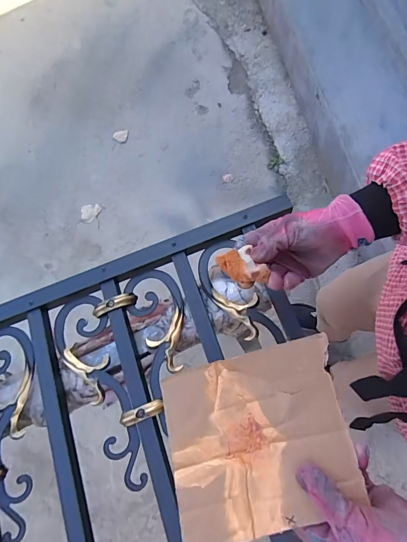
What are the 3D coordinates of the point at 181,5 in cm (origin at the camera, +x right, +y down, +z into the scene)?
(-11.2, -135.7, 162.8)

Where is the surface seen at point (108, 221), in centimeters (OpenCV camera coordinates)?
(-39.9, -21.1, 144.2)

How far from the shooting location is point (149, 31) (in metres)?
1.61

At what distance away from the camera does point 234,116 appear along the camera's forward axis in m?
1.49

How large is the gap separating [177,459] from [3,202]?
1553mm

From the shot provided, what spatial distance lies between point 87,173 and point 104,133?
207 mm

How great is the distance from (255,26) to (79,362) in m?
1.74

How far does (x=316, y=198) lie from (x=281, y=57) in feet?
2.40

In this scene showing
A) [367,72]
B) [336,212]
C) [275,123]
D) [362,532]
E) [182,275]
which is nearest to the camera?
[362,532]

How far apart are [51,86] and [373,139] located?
148.7cm

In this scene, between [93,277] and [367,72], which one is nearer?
[93,277]

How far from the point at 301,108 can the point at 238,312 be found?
4.039 feet

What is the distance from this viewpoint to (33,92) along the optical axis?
161.4 centimetres

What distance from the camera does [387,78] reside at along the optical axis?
1.15 meters

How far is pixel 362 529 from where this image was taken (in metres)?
0.26

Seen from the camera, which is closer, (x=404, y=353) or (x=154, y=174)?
(x=404, y=353)

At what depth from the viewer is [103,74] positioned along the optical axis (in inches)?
63.43

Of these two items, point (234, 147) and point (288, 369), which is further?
point (234, 147)

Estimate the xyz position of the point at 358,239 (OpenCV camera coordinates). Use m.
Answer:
(0.172, -0.035, 0.362)

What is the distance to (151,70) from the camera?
5.166 ft

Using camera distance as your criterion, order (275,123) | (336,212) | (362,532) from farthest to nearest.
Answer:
1. (275,123)
2. (336,212)
3. (362,532)

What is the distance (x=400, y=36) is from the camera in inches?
44.78

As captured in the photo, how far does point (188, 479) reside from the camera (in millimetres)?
299
